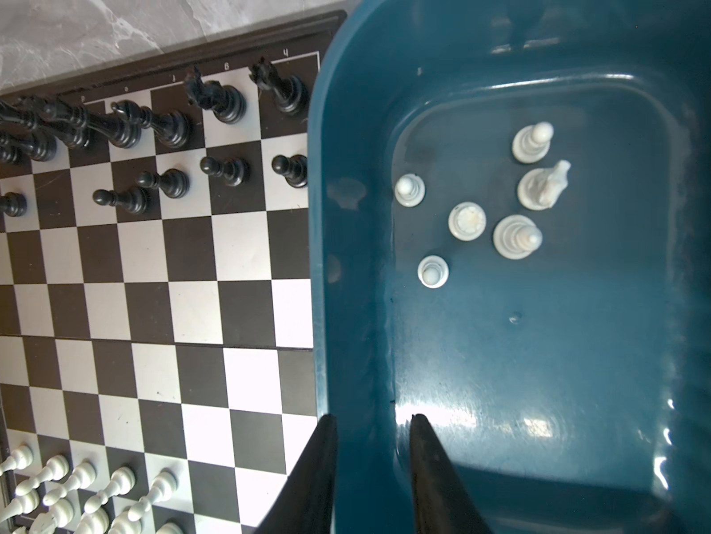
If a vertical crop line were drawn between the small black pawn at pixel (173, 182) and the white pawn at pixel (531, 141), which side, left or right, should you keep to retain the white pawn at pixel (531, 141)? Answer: right
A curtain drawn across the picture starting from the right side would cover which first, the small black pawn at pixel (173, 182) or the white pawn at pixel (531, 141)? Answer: the white pawn
